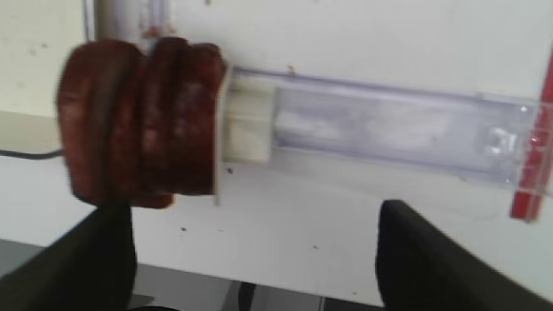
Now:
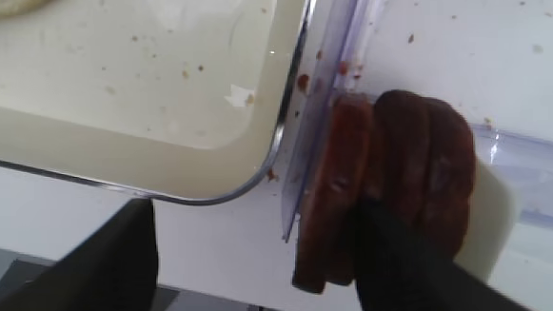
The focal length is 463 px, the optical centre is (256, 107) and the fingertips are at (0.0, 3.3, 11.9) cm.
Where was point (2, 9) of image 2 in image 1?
out of view
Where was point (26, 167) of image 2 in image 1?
out of view
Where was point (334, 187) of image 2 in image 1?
[68, 102]
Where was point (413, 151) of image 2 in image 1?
[152, 74]
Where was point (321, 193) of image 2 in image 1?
[59, 108]
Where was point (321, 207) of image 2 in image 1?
[62, 120]
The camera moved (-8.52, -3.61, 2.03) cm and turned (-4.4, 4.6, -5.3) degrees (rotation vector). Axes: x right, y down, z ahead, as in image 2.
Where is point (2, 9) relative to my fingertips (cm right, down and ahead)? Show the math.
Same point in image 1: out of view, so can't triangulate
Depth by eye ≈ 15.5 cm
Right of the camera = (x - centre x) × depth / focal length = (2 - 256) × 15.5 / 463 = -8.5 cm
Down from the camera = (y - centre y) × depth / focal length = (9 - 107) × 15.5 / 463 = -3.3 cm
From the fingertips = (right, down, depth) - fingertips = (-8.5, -3.3, 15.5) - (0.0, 3.3, 11.9) = (-8.5, -6.6, 3.6) cm
Would the fingertips close on that exact spot? no
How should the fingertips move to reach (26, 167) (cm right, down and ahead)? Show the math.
Same point in image 1: out of view, so can't triangulate
Depth by eye ≈ 16.3 cm
Right of the camera = (x - centre x) × depth / focal length = (26 - 256) × 16.3 / 463 = -8.1 cm
Down from the camera = (y - centre y) × depth / focal length = (167 - 107) × 16.3 / 463 = 2.1 cm
From the fingertips = (right, down, depth) - fingertips = (-8.1, 2.1, 16.3) - (0.0, 3.3, 11.9) = (-8.1, -1.2, 4.4) cm
Would the fingertips close on that exact spot? no
